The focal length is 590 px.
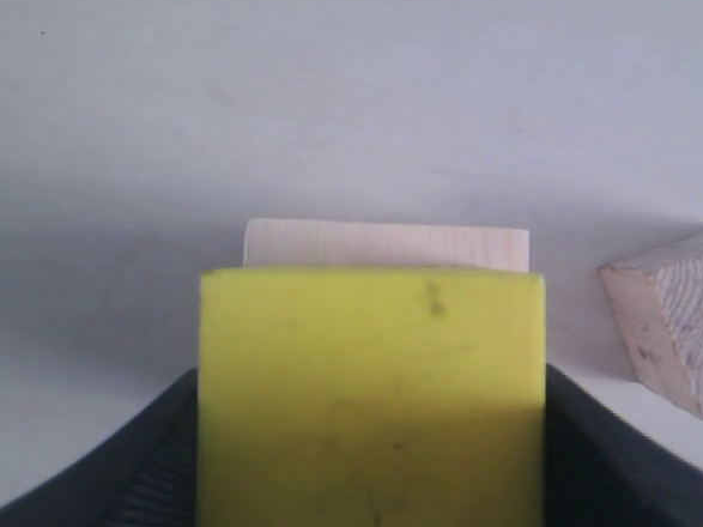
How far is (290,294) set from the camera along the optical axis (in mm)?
94

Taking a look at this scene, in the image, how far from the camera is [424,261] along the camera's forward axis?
0.527 feet

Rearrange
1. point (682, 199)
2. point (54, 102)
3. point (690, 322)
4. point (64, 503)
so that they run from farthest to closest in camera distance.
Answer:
1. point (54, 102)
2. point (682, 199)
3. point (690, 322)
4. point (64, 503)

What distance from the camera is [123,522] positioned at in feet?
0.24

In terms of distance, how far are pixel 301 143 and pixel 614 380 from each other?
0.16 metres

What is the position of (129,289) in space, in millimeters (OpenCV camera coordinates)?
(-94, 11, 253)

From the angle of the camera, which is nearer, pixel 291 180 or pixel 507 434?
pixel 507 434

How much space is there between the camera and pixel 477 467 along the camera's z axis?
0.306ft

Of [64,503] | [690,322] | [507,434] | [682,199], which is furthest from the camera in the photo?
[682,199]

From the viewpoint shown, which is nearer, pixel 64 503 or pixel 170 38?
pixel 64 503

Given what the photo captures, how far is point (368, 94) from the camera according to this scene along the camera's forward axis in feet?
0.79

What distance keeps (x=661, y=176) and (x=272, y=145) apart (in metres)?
0.16

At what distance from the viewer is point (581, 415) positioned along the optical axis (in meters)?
0.09

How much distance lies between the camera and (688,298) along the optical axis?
18.2cm

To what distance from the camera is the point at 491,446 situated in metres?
0.09

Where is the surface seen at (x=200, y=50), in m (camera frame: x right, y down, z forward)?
(-0.063, -0.089, 0.247)

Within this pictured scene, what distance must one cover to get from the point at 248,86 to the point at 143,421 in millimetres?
182

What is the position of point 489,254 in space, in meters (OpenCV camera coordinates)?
(0.037, -0.002, 0.159)

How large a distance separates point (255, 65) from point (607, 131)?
145mm

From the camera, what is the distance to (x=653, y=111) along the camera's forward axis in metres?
0.23

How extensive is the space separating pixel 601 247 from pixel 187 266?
6.65 inches

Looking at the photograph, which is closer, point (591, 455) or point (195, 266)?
point (591, 455)

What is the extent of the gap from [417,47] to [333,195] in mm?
69
